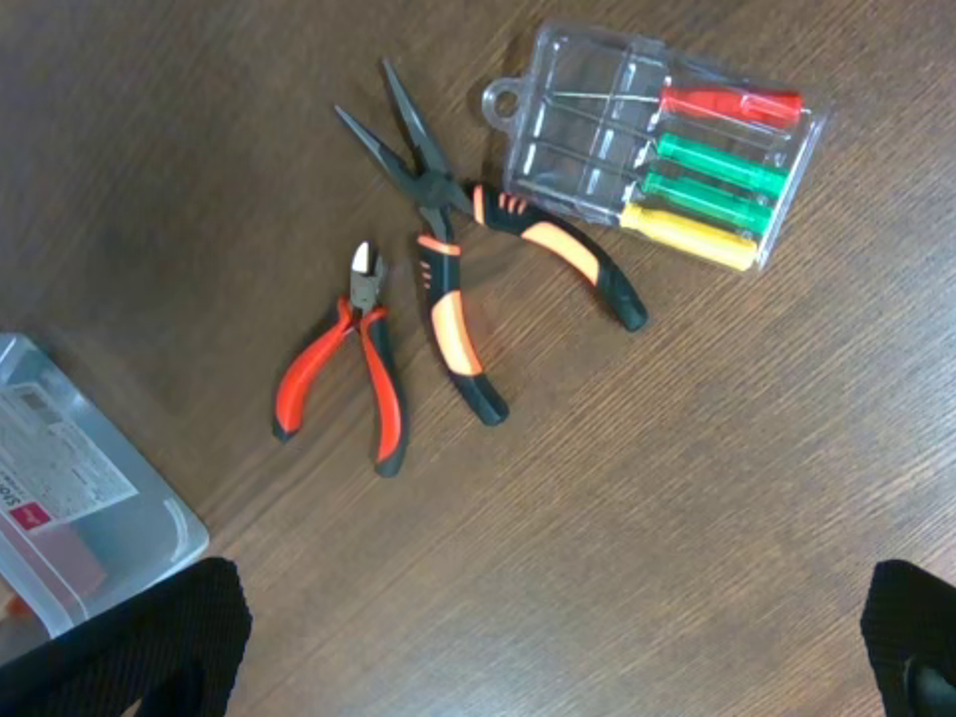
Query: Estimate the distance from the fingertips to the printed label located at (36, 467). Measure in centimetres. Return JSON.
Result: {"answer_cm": 31.9}
